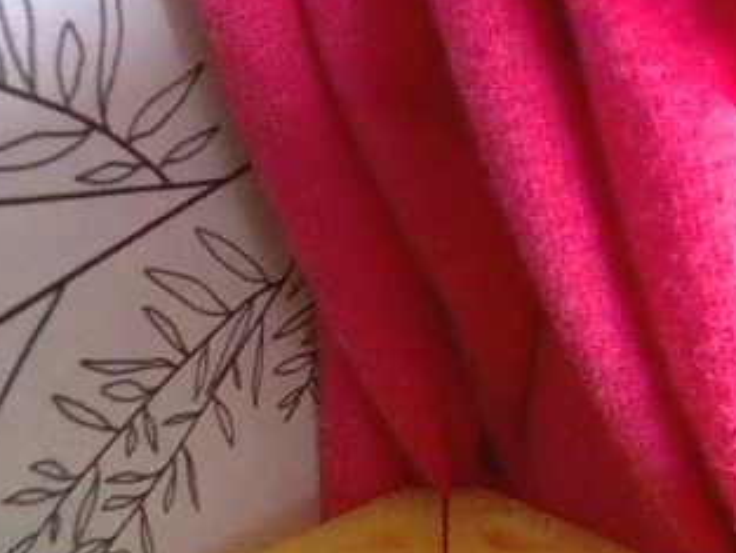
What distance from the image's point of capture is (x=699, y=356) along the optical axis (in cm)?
6.0

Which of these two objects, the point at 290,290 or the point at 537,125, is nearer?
the point at 537,125

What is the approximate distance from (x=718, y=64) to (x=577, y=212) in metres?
0.013

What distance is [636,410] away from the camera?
66mm

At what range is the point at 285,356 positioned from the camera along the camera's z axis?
0.082 meters

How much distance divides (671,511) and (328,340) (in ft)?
0.108

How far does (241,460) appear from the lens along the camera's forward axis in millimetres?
79

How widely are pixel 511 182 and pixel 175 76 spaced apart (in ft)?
0.081

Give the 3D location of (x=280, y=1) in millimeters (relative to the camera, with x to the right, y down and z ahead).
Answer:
(-6, -19, 64)

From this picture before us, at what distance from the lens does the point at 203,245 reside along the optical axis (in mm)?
71

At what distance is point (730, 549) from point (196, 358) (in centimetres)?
4.4

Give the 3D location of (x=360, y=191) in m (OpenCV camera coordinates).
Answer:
(0.000, -0.007, 0.072)

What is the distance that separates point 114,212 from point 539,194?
2.9cm

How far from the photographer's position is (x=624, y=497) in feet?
0.257

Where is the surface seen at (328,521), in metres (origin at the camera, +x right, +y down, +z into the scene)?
(-0.004, 0.023, 0.091)

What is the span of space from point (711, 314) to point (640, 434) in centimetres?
1.2

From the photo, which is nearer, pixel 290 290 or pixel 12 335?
pixel 12 335

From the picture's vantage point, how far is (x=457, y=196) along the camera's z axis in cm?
7.1

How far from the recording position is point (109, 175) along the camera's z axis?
0.062 m

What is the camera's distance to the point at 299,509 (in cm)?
8.8
